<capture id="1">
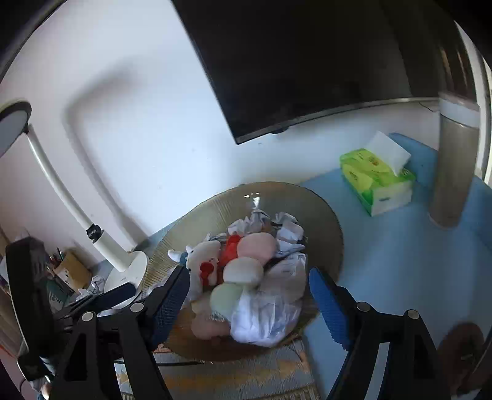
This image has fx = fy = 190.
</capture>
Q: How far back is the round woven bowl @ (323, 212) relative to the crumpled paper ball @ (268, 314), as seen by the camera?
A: It's 7.2 centimeters deeper.
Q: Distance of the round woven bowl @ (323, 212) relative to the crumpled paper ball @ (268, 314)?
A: 13.5 centimeters or so.
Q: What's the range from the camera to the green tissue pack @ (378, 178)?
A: About 24.0 centimeters.
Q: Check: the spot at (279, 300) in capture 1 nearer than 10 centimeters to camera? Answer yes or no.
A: No.
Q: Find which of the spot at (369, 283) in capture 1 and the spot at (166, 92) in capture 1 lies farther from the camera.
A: The spot at (166, 92) in capture 1 is the more distant one.
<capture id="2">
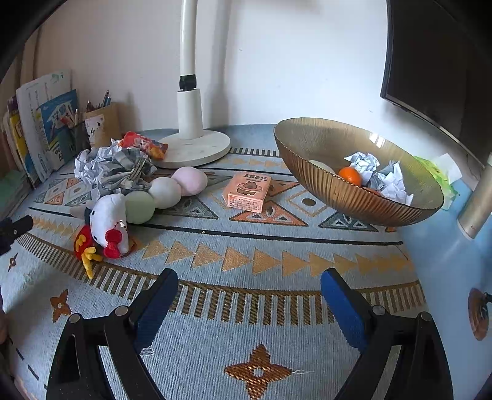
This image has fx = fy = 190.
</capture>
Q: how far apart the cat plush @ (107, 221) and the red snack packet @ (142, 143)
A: Somewhere around 16.5 centimeters.
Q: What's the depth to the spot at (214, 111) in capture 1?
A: About 29.6 centimeters from the camera.
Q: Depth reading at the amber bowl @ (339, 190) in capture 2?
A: 15.5 centimeters or so.
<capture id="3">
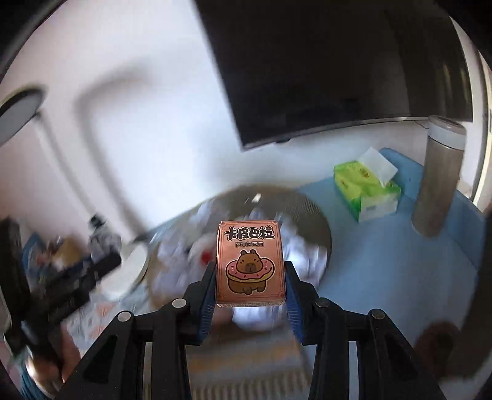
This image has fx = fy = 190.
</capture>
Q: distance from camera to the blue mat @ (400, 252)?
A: 22.3 centimeters or so.
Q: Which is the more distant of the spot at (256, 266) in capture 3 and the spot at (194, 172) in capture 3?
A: That would be the spot at (194, 172) in capture 3.
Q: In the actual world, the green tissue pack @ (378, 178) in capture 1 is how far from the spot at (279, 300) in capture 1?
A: Somewhere around 23.7 centimeters.
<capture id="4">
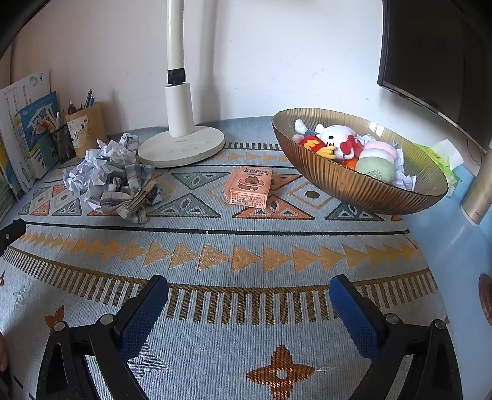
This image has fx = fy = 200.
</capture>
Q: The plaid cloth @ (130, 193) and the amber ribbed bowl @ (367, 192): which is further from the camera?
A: The plaid cloth, I'd say.
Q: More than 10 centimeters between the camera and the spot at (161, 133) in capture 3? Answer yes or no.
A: Yes.
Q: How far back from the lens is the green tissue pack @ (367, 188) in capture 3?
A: Somewhere near 27.8 centimeters.
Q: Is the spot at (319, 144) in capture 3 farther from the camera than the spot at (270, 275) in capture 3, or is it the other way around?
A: The spot at (319, 144) in capture 3.
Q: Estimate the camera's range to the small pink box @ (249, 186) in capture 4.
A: Close to 21.3 centimeters.
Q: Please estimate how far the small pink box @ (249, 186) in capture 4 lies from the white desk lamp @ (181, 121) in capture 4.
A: Straight line: 21.4 centimeters.
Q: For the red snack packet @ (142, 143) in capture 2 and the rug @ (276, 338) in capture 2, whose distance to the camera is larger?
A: It's the red snack packet.
